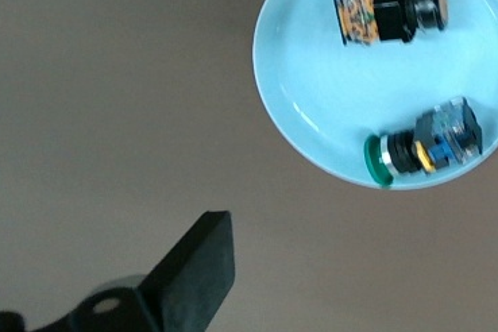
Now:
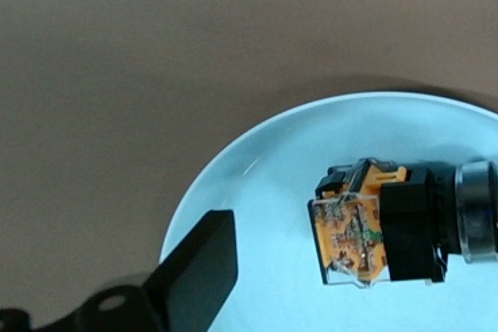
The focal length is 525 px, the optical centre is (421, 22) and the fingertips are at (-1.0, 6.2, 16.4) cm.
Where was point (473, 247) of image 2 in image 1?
[424, 21]
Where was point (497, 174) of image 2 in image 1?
out of view
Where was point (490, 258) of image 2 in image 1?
[434, 30]
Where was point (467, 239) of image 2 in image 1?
[421, 17]
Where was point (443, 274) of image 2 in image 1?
[409, 39]
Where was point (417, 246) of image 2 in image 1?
[394, 21]
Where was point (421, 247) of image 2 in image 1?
[396, 21]
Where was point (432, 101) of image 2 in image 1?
out of view
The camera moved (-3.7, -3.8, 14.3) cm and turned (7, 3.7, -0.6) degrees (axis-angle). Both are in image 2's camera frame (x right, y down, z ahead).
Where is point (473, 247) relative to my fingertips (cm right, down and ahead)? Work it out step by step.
In image 1: (424, 21)
Lens distortion: small
Corrected for the turn = (424, 21) rotated by (-7, -3.7, 0.6) degrees = (390, 85)
Parallax in y = 85 − 247 = -162 px
Pixels from centre = 85 − 22 = 63 px
Depth = (focal length × move down − pixels from centre × move ahead) ÷ parallax = (525 × (-3.8) − 63 × 14.3) ÷ (-162) = (-1995 − 900.9) ÷ (-162) = -2895.9 ÷ (-162) = 17.9 cm
Right of the camera = (x − centre x) × depth ÷ focal length = (473 − 421) × 17.9 ÷ 525 = 1.8 cm
Down from the camera = (y − centre y) × depth ÷ focal length = (247 − 22) × 17.9 ÷ 525 = 7.7 cm
From the fingertips = (right, down, depth) − fingertips = (1.8, 7.7, 17.9) − (-1.0, 6.2, 16.4) = (2.8, 1.5, 1.5) cm
Is that point where the fingertips would close? maybe
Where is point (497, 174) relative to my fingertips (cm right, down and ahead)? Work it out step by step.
In image 1: out of view, so can't triangulate
Estimated depth ≈ 18.8 cm
Right of the camera = (x − centre x) × depth ÷ focal length = (497 − 421) × 18.8 ÷ 525 = 2.7 cm
Down from the camera = (y − centre y) × depth ÷ focal length = (174 − 22) × 18.8 ÷ 525 = 5.4 cm
From the fingertips = (right, down, depth) − fingertips = (2.7, 5.4, 18.8) − (-1.0, 6.2, 16.4) = (3.7, -0.8, 2.4) cm
Is that point where the fingertips would close? no
